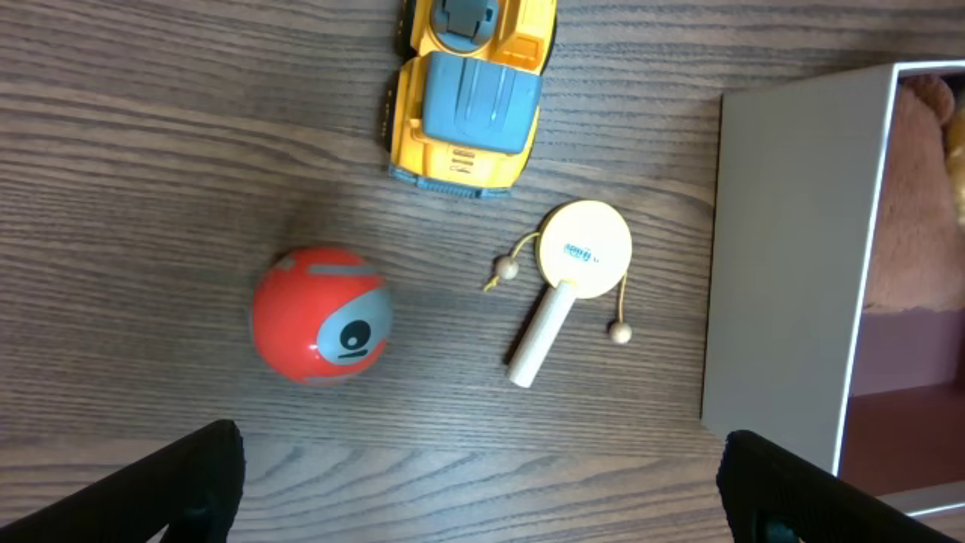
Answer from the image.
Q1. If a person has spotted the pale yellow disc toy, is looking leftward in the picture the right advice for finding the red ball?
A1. yes

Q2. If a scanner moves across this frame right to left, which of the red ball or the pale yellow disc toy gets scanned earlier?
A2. the pale yellow disc toy

